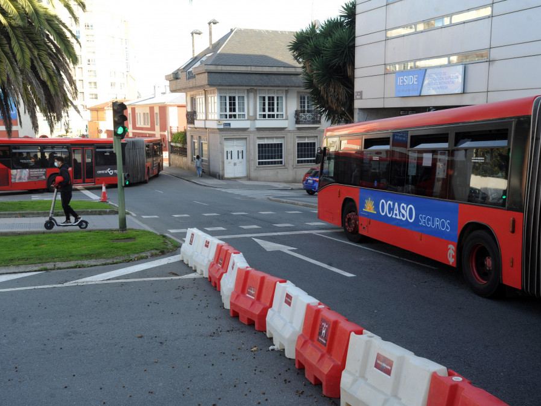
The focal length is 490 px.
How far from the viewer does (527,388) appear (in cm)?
520

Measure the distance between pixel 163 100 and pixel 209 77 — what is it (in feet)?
84.4

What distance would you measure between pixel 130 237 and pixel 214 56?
98.8 feet

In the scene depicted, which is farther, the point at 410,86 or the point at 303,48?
the point at 303,48

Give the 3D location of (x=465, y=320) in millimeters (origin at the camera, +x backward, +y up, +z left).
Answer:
(-7331, -1746, -2892)

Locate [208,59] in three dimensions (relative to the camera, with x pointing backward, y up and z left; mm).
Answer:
(-41478, 12056, 5228)

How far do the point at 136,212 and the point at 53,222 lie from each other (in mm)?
5826

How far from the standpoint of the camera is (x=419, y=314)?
7.60 meters

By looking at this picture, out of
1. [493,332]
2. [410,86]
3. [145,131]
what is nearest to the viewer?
[493,332]

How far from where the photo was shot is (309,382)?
5445 mm

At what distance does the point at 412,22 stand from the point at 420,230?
46.1 feet

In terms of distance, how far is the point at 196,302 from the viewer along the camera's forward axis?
26.8 ft

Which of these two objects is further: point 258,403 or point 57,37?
point 57,37

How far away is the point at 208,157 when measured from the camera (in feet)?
142

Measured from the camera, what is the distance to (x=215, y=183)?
3748 cm

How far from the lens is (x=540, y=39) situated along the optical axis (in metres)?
16.0

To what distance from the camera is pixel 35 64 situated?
574 inches

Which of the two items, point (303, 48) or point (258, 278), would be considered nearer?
point (258, 278)

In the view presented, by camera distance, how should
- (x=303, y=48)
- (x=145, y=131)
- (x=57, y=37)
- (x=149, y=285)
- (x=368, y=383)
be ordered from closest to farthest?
(x=368, y=383) → (x=149, y=285) → (x=57, y=37) → (x=303, y=48) → (x=145, y=131)

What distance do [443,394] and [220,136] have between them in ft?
121

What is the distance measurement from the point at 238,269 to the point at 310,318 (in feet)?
7.30

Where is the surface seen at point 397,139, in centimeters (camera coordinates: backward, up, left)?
(-1110, 143, -285)

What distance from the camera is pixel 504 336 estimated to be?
6.73 m
